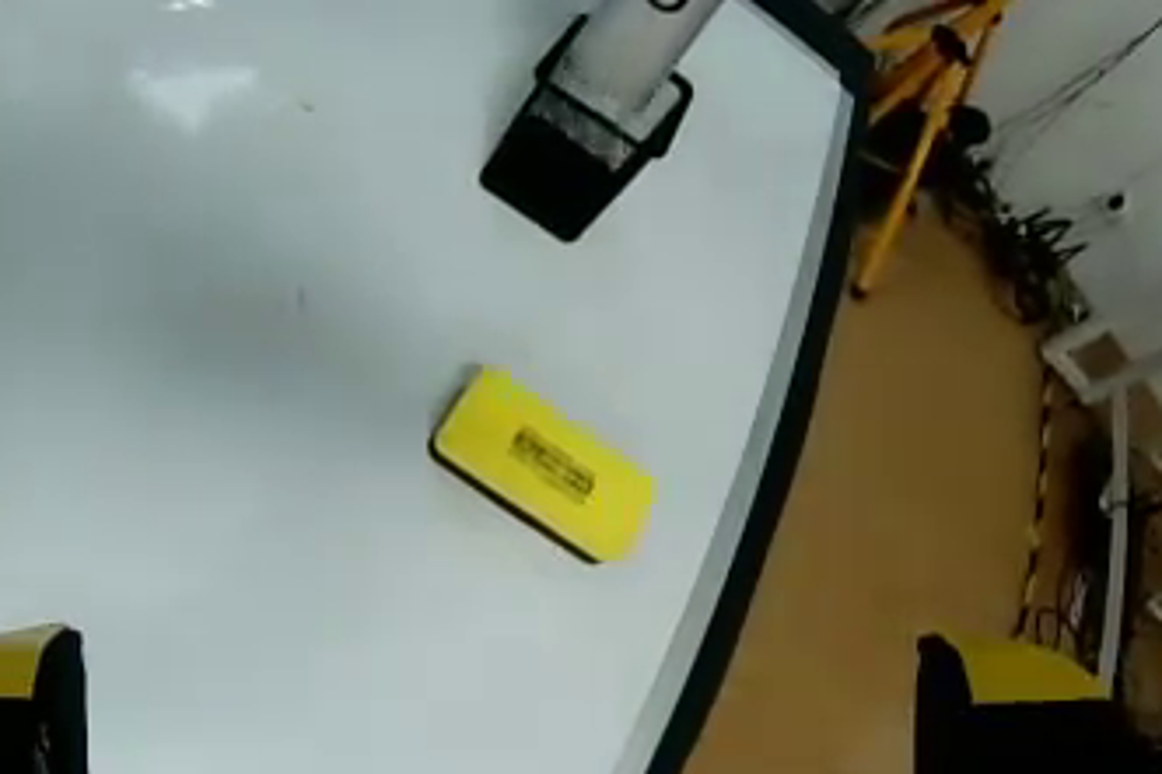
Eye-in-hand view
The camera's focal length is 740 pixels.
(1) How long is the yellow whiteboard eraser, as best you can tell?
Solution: 110 mm
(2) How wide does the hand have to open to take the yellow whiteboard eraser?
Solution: 52 mm
